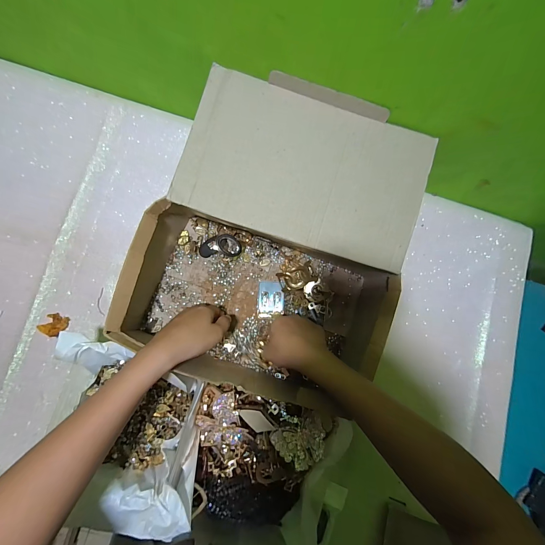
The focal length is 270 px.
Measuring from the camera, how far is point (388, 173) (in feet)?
1.205

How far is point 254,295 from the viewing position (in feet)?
1.471

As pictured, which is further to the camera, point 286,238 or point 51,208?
point 51,208

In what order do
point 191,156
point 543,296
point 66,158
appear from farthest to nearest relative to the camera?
point 543,296, point 66,158, point 191,156

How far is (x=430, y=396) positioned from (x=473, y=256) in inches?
10.01

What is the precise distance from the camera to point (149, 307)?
429 mm

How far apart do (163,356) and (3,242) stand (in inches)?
13.91

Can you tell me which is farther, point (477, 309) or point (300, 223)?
point (477, 309)

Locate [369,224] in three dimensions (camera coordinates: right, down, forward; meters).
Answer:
(0.128, -0.064, 0.363)

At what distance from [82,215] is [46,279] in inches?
4.44

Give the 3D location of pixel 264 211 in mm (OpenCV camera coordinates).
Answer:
(-11, -80, 360)

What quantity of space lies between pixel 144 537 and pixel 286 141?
1.684ft

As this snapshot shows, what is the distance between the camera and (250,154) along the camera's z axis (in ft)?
1.193

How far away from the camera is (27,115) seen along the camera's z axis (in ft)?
1.485

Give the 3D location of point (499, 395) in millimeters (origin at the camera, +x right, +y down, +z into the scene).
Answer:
(366, 198, 443)

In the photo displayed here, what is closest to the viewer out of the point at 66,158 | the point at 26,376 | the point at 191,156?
the point at 191,156

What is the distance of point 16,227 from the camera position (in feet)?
1.404

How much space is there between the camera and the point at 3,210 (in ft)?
1.404

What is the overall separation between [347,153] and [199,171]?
0.196 metres

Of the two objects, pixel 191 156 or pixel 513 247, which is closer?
pixel 191 156

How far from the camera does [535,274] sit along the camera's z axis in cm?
69.1

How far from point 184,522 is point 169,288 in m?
0.296

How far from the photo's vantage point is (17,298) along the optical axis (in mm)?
417
